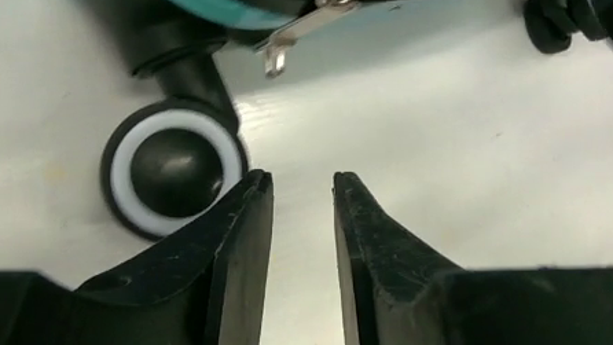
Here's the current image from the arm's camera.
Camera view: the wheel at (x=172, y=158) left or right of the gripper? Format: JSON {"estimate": "left"}
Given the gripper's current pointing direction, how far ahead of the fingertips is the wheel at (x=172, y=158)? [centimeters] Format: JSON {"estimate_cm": 3.5}
